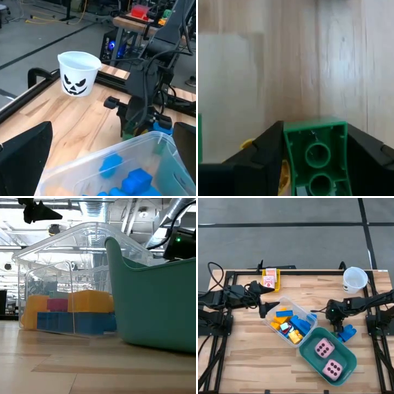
spatial distance the surface at (348, 41) to the surface at (286, 167) = 7.7 cm
the surface at (286, 167) depth = 8.4 cm
dist the green brick located at (315, 152) to the surface at (258, 88) = 4.9 cm
the green brick located at (315, 152) depth (from camera) = 8.8 cm
the surface at (258, 88) distance to camera = 10.6 cm
range to the surface at (390, 148) = 7.0 cm
distance camera to the surface at (356, 20) = 10.3 cm
the surface at (348, 41) camera depth = 10.4 cm
